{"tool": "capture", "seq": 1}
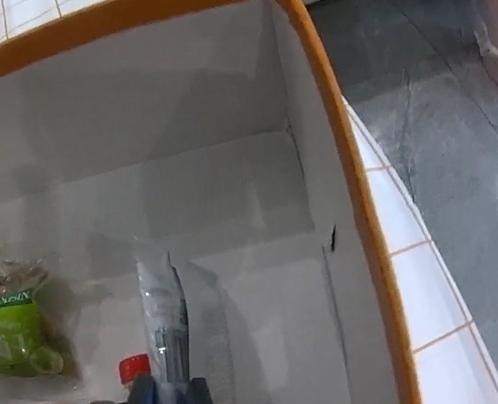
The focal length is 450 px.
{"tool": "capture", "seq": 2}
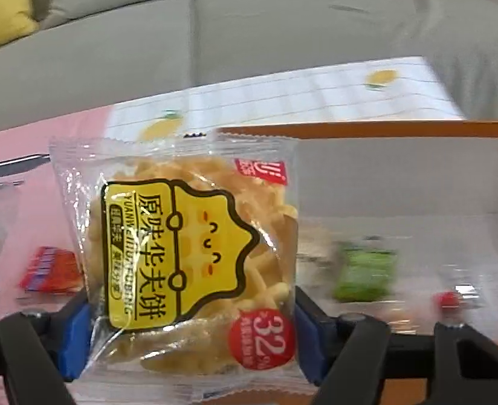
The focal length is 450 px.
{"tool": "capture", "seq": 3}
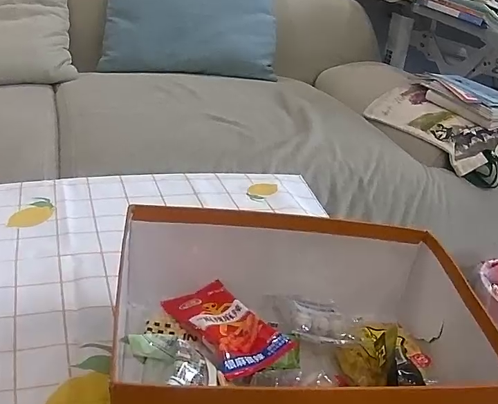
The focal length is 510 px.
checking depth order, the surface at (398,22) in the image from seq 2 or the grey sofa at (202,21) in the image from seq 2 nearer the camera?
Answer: the surface at (398,22) in the image from seq 2
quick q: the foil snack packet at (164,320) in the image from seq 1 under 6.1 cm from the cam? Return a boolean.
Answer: false
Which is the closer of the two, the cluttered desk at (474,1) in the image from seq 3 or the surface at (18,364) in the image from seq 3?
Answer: the surface at (18,364) in the image from seq 3
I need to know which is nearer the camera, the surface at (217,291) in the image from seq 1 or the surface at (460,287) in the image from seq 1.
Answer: the surface at (217,291) in the image from seq 1
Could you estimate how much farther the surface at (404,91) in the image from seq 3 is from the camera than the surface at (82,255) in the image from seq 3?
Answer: approx. 74.1 cm
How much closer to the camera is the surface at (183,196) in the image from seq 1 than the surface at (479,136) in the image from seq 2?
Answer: 11.9 cm
